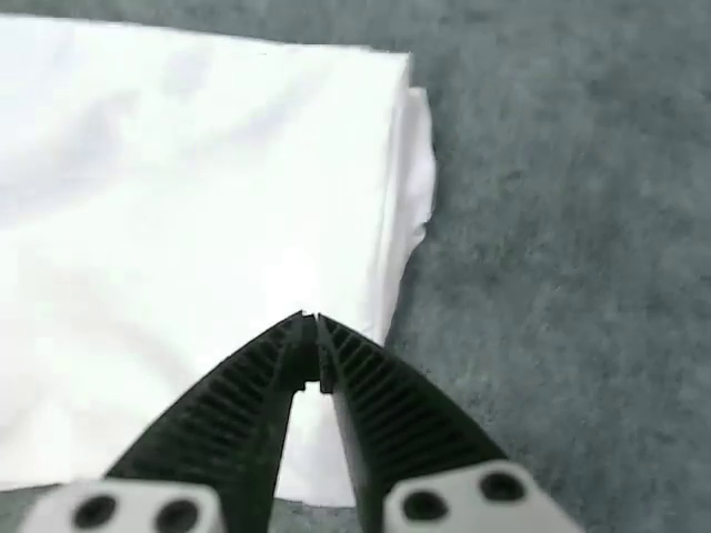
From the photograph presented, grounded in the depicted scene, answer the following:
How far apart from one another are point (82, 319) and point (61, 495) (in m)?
0.113

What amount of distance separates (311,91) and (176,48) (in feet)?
0.157

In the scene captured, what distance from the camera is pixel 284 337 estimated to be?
12.1 cm

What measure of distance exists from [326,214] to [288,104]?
1.60 inches

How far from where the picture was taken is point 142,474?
0.081 meters

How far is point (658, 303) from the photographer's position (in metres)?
0.201

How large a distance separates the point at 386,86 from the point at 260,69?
0.144ft

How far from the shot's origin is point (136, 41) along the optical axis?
0.566 ft

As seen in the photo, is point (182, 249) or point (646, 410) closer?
point (182, 249)

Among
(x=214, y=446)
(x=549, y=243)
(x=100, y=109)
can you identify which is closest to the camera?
(x=214, y=446)

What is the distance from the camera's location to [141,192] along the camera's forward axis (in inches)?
6.89

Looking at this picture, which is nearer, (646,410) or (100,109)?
(100,109)

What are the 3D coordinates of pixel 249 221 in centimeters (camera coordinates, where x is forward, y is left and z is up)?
(17.9, 3.6, 1.4)

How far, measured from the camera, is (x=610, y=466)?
203mm

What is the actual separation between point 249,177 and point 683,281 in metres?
0.174

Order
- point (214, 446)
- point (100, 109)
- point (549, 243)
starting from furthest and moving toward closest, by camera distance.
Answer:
point (549, 243) → point (100, 109) → point (214, 446)

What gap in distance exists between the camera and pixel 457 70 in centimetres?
18.7

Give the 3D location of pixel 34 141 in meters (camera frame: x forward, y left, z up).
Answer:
(0.169, 0.105, 0.040)

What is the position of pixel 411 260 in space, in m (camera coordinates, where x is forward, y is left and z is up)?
(0.189, -0.023, 0.000)

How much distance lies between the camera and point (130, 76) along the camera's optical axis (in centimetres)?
17.2

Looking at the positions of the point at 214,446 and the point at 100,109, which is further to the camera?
the point at 100,109

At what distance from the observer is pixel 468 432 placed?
0.090 metres

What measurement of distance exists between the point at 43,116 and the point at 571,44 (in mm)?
190
